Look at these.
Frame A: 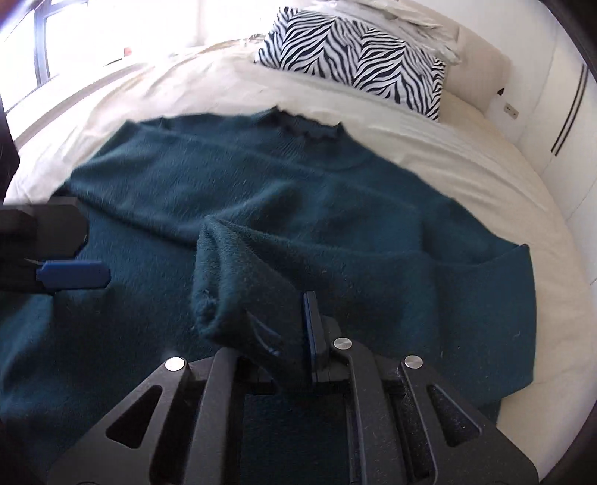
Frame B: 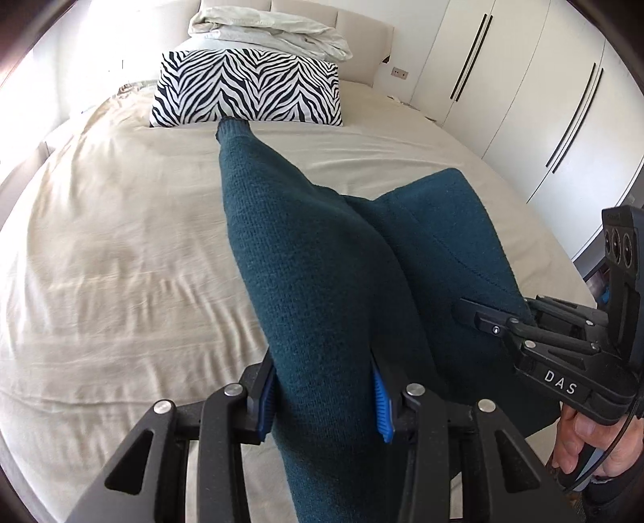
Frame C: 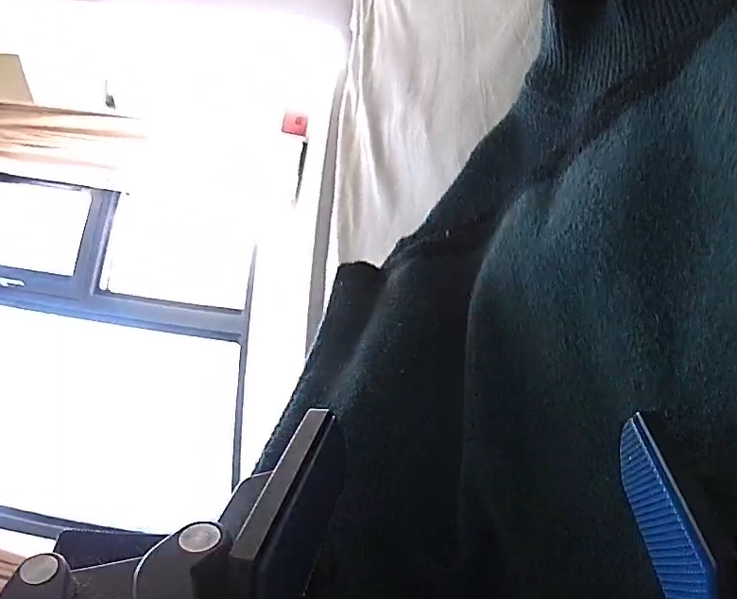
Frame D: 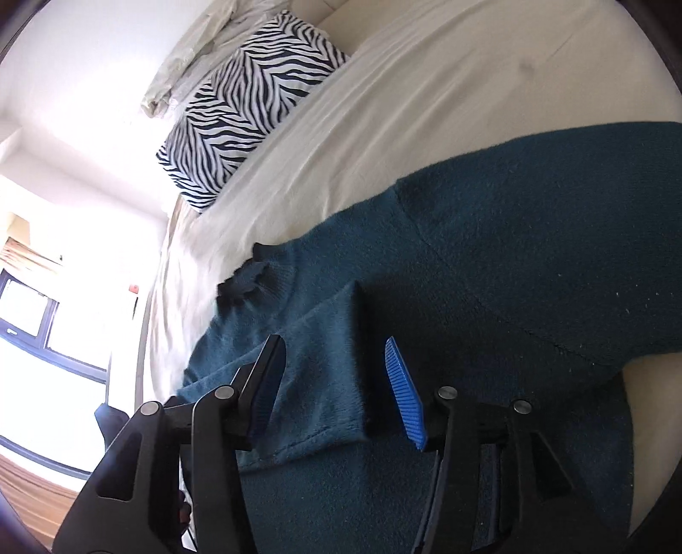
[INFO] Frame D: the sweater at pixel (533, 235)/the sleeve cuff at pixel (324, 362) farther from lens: sleeve cuff
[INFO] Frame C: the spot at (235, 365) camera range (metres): 2.778
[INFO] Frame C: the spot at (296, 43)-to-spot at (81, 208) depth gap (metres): 0.673
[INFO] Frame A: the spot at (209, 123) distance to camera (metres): 0.265
